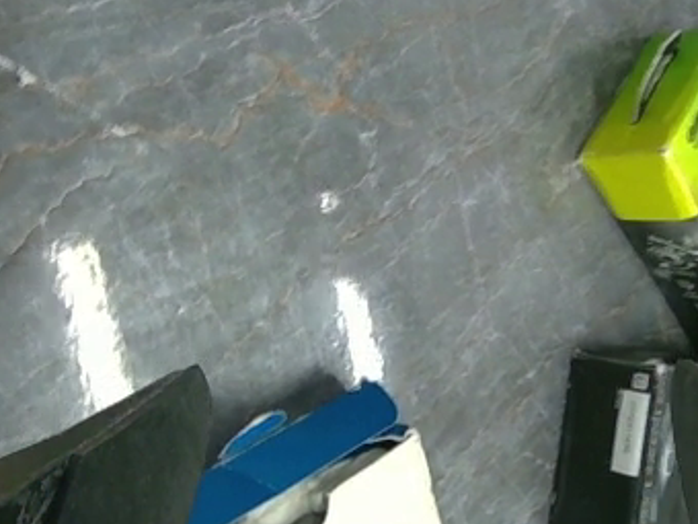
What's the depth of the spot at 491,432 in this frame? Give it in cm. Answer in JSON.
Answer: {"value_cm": 37.9}
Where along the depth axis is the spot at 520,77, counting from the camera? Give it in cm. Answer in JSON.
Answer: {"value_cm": 37.8}
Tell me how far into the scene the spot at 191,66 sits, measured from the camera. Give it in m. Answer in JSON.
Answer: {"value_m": 0.282}
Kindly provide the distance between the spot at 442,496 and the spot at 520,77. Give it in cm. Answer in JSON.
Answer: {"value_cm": 19.9}
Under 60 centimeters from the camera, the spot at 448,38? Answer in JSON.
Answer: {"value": true}
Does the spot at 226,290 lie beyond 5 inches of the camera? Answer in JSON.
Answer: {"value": true}
